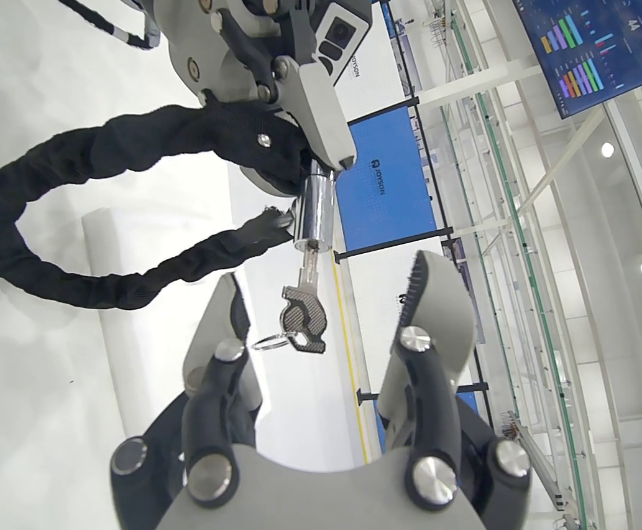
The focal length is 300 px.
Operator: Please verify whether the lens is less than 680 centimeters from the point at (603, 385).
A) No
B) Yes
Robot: B) Yes
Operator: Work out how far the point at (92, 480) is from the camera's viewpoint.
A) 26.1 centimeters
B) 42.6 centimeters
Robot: A) 26.1 centimeters
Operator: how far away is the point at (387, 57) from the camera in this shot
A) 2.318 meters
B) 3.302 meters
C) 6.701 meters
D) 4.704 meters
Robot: B) 3.302 meters
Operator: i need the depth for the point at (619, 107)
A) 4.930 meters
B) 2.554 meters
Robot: B) 2.554 meters
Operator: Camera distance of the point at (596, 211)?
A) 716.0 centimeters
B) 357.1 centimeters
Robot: B) 357.1 centimeters
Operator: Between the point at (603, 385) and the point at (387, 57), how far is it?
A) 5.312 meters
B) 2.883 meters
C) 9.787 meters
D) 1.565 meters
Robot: A) 5.312 meters
